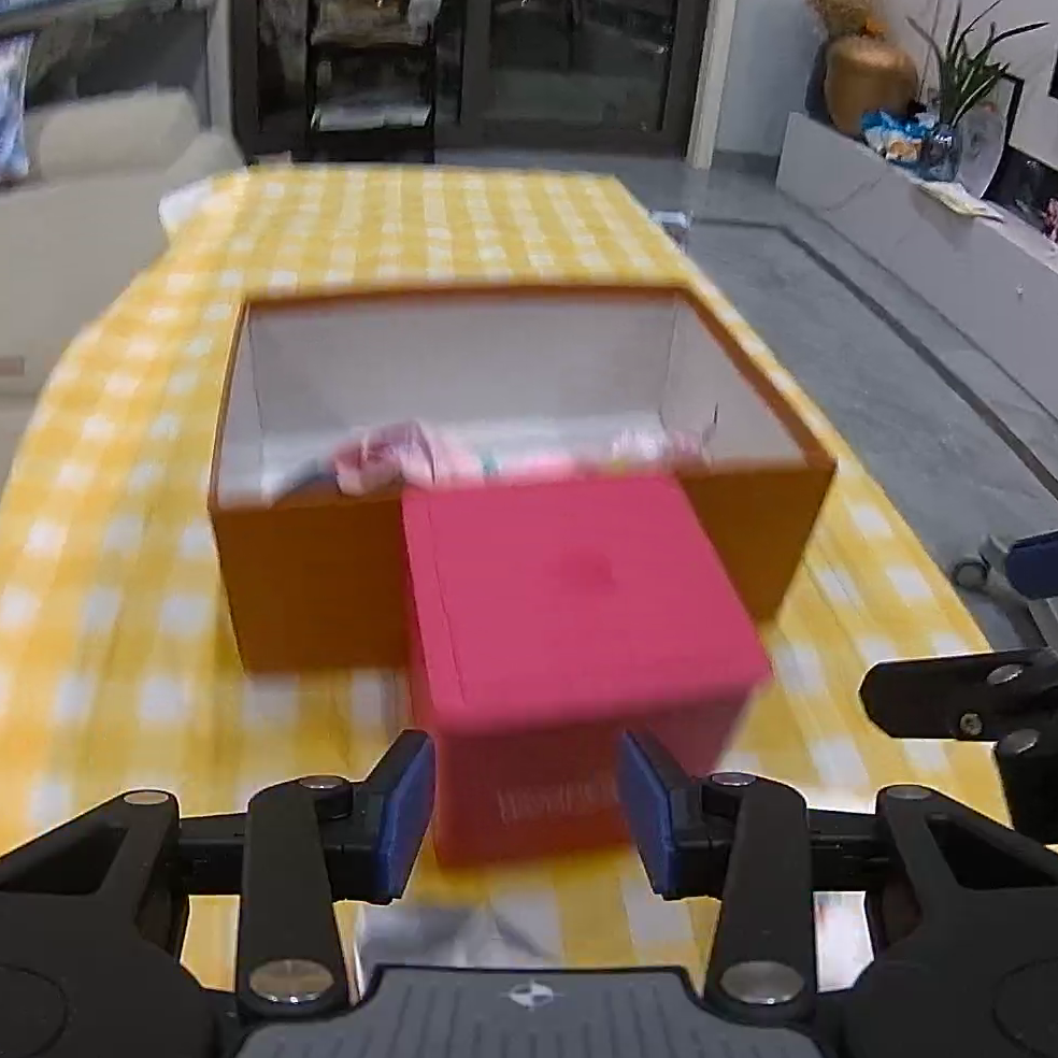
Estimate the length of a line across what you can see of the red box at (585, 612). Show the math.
Real size: about 15.0 cm
Opposite edges: (576, 480), (602, 844)
Size in the image = sqrt((602 - 576)^2 + (844 - 480)^2) = 365 px
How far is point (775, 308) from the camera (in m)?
1.730
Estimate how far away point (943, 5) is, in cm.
175.7
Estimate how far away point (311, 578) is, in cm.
34.1
